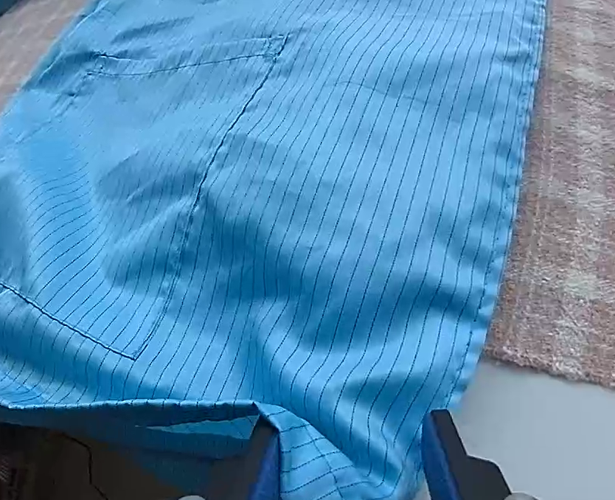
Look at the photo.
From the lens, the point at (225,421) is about 120mm away.
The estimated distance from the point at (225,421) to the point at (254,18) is 186mm.
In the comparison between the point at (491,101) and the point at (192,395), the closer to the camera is the point at (192,395).
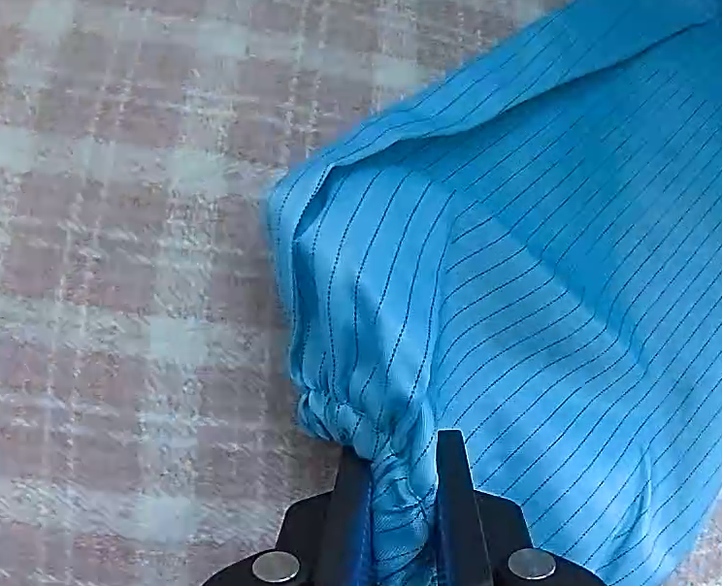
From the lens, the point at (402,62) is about 139mm away.
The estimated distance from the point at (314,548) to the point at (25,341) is 66mm.
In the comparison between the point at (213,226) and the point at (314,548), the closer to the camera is the point at (314,548).
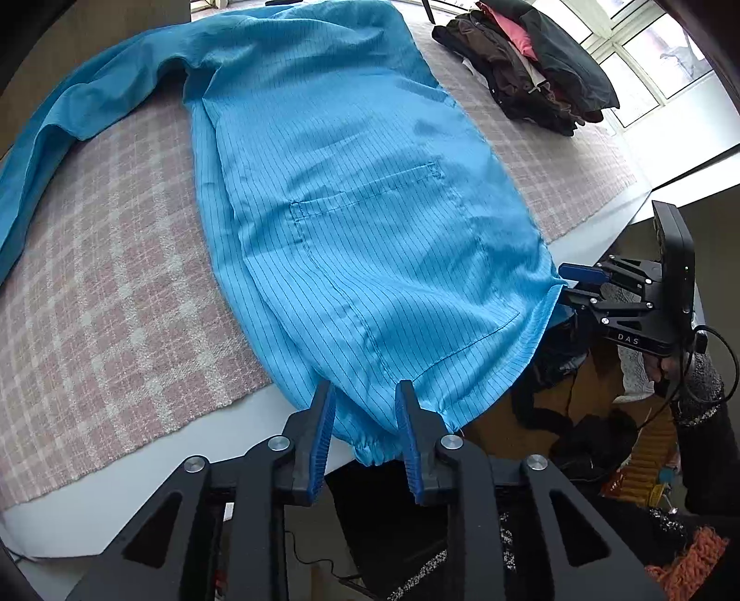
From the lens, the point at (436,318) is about 190mm away.
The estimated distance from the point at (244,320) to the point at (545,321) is 242mm.
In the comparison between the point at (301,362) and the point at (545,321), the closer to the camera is the point at (301,362).
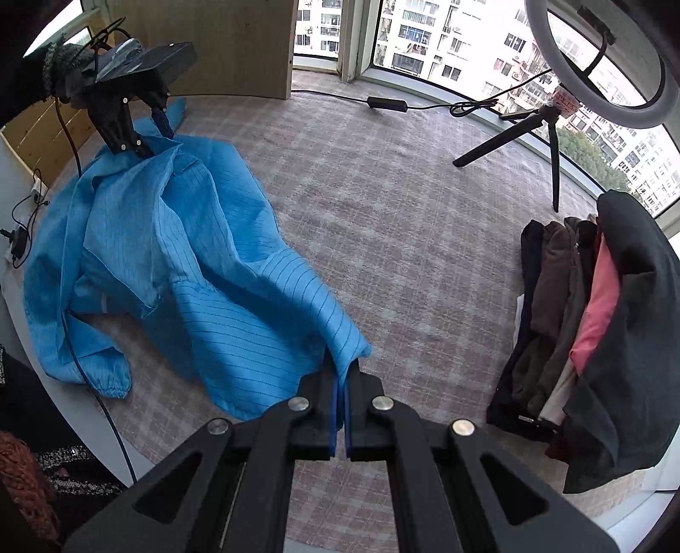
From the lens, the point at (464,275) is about 267mm away.
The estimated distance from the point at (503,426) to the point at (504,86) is 544mm.
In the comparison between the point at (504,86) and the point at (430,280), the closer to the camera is the point at (430,280).
